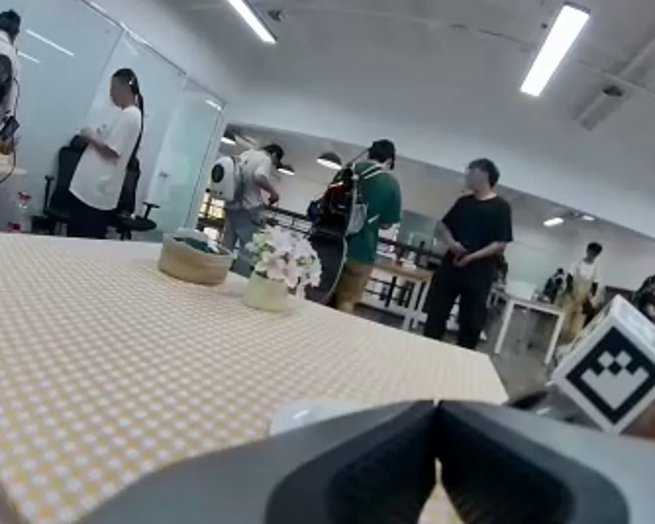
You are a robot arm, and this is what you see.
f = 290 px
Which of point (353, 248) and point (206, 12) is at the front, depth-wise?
point (353, 248)
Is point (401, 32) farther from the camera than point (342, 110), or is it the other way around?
point (342, 110)
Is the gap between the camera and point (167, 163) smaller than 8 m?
yes
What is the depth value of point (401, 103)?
roughly 3.60 m
